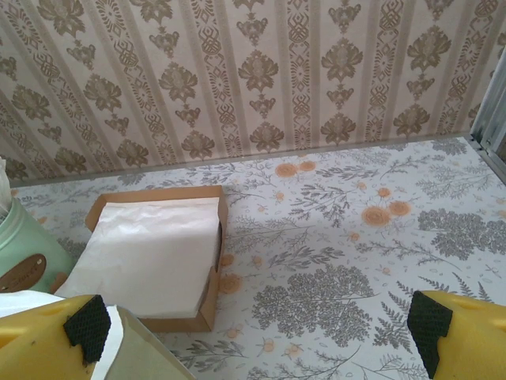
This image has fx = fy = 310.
### Still short of the white napkin at pixel x=148, y=257 after the jaws advance 20 centimetres straight ahead?
yes

### How far forward is the brown cardboard box at pixel x=202, y=322, measured from the fingertips along where the gripper points? No need to be exact.
19 centimetres

### how much do we translate the arm in the plane normal to the approach direction to target the brown cardboard box at pixel x=202, y=322
No need to be exact.
left: 6 centimetres and down: 22 centimetres

